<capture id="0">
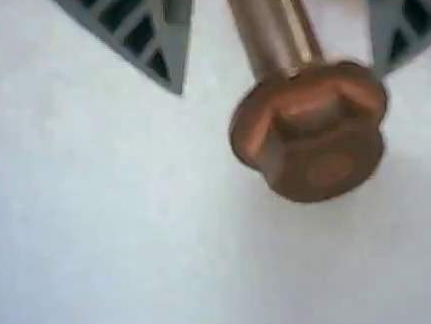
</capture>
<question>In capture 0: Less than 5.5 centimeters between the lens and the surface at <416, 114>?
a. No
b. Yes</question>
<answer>a.</answer>
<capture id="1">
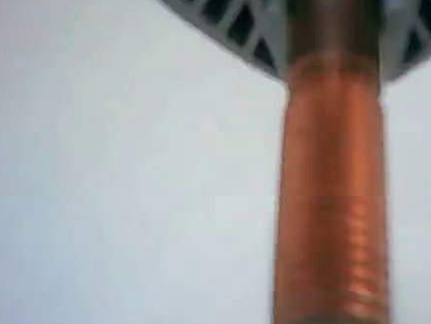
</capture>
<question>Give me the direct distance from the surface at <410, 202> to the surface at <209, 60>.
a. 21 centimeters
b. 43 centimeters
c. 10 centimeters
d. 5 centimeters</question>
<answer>c.</answer>
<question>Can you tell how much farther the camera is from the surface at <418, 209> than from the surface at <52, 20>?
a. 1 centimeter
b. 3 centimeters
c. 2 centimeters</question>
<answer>b.</answer>
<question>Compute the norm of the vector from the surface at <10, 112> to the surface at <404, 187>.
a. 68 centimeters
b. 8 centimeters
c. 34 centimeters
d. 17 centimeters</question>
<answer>d.</answer>
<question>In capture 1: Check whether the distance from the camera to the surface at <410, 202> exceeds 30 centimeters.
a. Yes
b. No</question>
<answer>b.</answer>
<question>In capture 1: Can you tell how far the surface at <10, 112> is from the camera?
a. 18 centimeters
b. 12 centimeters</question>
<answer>a.</answer>
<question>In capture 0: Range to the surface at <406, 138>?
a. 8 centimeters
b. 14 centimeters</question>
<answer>b.</answer>
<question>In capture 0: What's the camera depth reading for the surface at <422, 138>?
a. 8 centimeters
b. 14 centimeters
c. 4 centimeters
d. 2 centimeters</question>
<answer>b.</answer>
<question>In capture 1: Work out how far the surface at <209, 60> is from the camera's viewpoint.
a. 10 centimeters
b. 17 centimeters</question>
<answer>b.</answer>
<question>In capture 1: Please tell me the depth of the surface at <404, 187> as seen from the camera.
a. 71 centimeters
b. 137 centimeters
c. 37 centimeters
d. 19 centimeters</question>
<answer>d.</answer>
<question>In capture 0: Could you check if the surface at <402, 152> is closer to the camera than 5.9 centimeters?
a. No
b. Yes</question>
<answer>a.</answer>
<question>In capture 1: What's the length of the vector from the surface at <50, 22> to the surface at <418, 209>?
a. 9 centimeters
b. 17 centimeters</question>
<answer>b.</answer>
